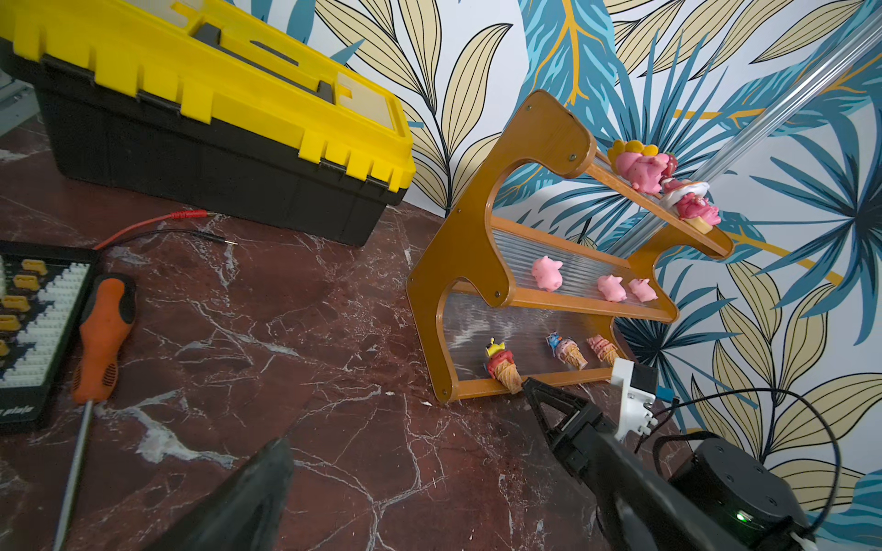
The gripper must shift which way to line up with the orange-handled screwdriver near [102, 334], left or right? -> left
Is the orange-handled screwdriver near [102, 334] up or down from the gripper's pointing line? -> down
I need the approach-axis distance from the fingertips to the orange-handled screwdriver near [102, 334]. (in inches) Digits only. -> 5.2
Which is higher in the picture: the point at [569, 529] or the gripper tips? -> the gripper tips
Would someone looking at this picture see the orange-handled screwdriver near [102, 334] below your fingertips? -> no
